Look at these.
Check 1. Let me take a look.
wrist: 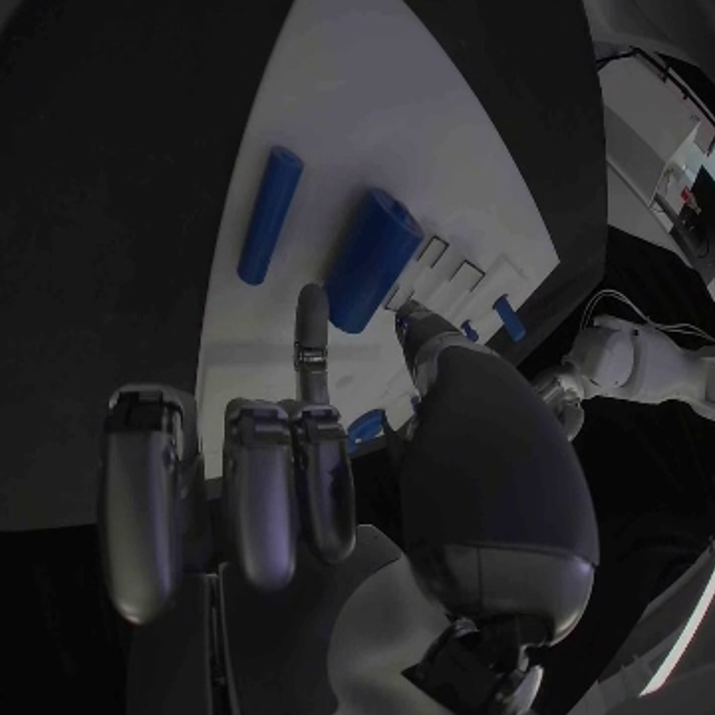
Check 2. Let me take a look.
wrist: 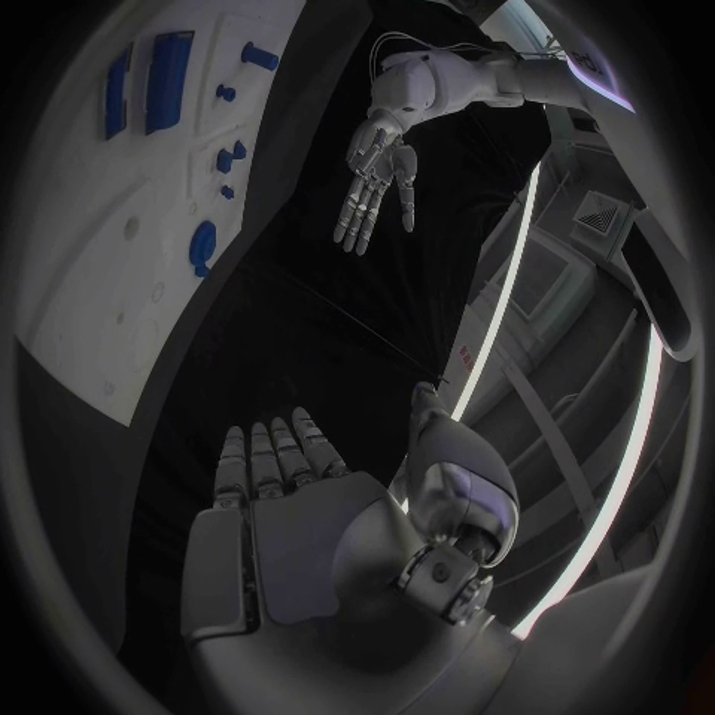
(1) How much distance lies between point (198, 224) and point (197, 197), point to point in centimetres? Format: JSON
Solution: {"value_cm": 2.9}
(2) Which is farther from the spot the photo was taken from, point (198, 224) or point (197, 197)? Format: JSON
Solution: {"value": "point (198, 224)"}
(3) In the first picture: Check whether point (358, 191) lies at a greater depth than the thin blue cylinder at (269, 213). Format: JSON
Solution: {"value": true}
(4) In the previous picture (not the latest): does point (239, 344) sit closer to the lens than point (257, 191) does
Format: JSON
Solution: {"value": false}
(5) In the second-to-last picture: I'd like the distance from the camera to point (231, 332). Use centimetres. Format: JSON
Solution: {"value_cm": 14.6}
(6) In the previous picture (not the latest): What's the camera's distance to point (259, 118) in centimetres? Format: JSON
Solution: {"value_cm": 7.7}
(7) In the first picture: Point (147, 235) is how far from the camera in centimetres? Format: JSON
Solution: {"value_cm": 9.0}
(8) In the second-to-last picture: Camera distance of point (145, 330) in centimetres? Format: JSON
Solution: {"value_cm": 12.3}
